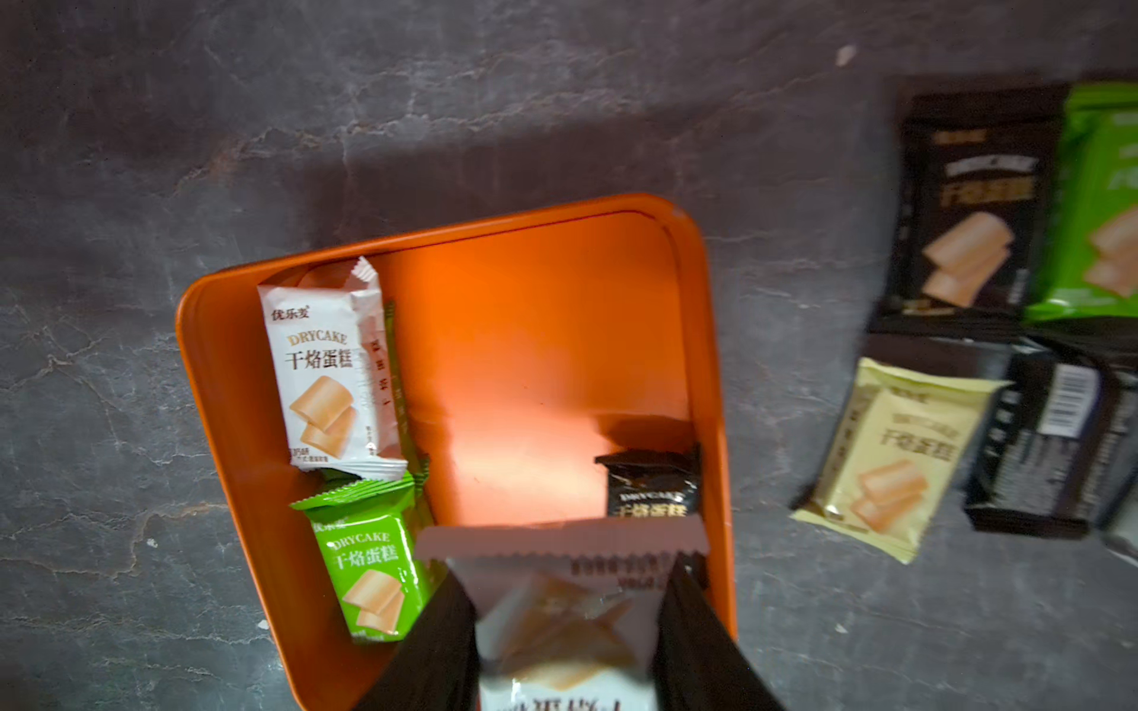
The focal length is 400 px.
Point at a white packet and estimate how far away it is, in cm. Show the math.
Location: (326, 329)
Endpoints: (319, 288), (354, 474)
Apparent span = sqrt((354 - 319)^2 + (474 - 288)^2) = 189 px
True span: about 7.6 cm
Depth = focal length * true span / apparent span = 400 * 7.6 / 189 = 16.1 cm
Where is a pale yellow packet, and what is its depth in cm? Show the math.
Location: (910, 418)
Endpoints: (861, 540), (931, 376)
Apparent span = sqrt((931 - 861)^2 + (540 - 376)^2) = 178 px
True span: about 7.2 cm
Depth = focal length * true span / apparent span = 400 * 7.2 / 178 = 16.2 cm
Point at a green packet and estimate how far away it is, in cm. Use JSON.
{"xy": [369, 516], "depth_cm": 17.9}
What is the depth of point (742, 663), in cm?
6.4
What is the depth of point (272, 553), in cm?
16.7
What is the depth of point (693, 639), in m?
0.069
